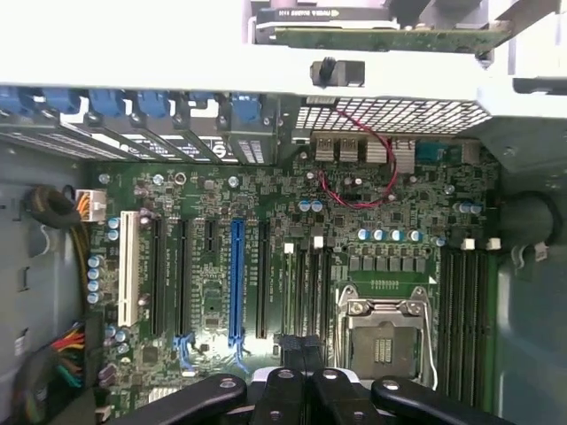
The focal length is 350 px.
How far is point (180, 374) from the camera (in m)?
0.274
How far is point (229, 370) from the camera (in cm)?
27.5
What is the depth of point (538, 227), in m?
0.240
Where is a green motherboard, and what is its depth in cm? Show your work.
Location: (262, 225)
Endpoints: (99, 282), (494, 274)
Size in pixels = √((494 - 99)² + (282 - 274)²) = 395 px
True size ≈ 31.5 cm
Depth = focal length · true size / size in pixels = 350 · 31.5 / 395 = 27.9 cm
